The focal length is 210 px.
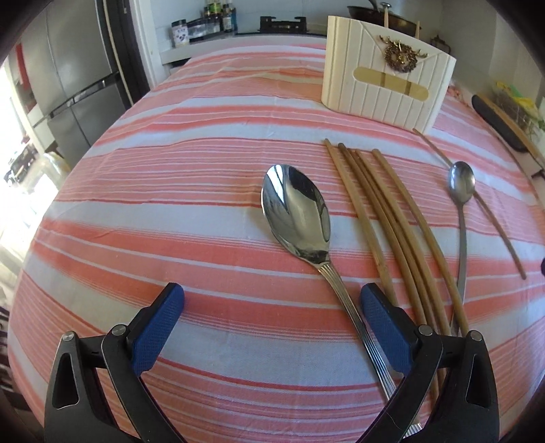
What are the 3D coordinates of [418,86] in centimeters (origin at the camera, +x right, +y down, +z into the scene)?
(16.7, -15.8, 15.3)

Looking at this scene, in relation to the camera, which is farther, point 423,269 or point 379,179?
point 379,179

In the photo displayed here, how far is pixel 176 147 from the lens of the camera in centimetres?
18.7

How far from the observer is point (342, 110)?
218mm

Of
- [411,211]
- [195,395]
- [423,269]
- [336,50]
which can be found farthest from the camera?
[336,50]

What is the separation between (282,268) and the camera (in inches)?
4.64

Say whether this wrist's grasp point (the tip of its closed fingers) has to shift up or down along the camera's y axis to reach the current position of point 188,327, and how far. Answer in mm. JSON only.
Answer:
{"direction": "down", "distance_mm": 21}

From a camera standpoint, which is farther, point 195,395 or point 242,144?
point 242,144

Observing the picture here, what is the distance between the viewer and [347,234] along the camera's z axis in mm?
129

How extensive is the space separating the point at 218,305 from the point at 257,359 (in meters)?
0.036

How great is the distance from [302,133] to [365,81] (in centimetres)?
10.3

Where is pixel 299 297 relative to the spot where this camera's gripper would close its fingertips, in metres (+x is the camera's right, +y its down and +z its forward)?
(0.016, 0.004, -0.022)

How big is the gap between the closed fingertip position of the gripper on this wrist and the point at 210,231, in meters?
0.050

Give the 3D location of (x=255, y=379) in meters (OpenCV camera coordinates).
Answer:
(-0.007, 0.076, 0.084)

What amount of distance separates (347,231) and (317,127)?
125 mm

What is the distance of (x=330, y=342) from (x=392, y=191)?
12.3 centimetres

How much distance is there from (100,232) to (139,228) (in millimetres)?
46

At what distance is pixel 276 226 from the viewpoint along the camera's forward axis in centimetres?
12.2

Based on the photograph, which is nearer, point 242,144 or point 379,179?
point 379,179

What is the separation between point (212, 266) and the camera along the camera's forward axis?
0.119m

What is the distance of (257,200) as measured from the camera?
145 mm

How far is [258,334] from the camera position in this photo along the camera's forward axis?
9.7 cm

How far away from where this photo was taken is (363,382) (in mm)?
79

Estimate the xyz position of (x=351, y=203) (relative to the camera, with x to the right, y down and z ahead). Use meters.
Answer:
(0.057, -0.016, 0.142)

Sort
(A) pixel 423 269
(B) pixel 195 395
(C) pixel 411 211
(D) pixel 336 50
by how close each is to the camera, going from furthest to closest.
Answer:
1. (D) pixel 336 50
2. (C) pixel 411 211
3. (A) pixel 423 269
4. (B) pixel 195 395

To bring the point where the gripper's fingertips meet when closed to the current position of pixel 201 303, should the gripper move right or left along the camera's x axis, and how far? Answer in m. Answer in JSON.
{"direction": "left", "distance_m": 0.038}

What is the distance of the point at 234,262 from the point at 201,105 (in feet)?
0.753
